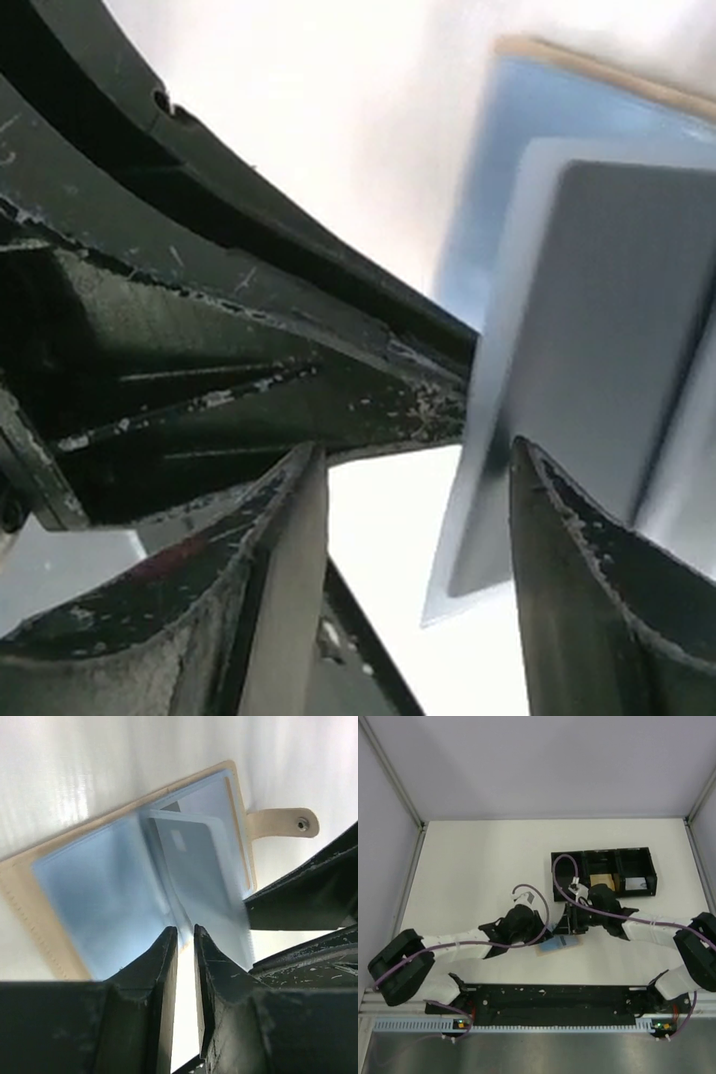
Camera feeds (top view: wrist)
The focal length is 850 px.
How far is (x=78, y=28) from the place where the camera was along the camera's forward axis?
0.145 metres

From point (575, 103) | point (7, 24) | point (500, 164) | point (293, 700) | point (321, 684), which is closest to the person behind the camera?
point (293, 700)

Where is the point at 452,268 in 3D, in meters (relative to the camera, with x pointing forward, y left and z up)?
(0.232, -0.027, 0.025)

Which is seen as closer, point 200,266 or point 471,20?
point 200,266

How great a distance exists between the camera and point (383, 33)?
24.5 cm

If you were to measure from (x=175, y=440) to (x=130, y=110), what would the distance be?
6.2 cm

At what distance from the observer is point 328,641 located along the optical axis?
1.025ft

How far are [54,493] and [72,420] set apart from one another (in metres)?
0.015

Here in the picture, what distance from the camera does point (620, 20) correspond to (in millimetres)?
180

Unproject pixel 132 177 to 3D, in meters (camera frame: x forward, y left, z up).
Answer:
(0.152, 0.039, 0.032)

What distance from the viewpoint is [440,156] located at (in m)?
0.232

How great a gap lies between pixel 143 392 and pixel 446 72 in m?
0.125

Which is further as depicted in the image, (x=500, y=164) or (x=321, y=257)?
(x=500, y=164)

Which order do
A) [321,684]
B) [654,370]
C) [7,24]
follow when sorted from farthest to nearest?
[321,684] → [654,370] → [7,24]

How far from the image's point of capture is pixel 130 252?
132 mm

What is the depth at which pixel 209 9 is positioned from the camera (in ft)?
1.070

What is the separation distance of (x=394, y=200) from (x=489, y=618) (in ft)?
0.410

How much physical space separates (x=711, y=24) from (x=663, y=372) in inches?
2.80

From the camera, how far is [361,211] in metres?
0.264

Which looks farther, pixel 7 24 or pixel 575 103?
pixel 575 103

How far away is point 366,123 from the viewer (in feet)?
0.842

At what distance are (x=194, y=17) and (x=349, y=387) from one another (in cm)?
23.6

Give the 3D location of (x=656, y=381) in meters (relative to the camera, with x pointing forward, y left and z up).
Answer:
(0.166, -0.060, -0.005)
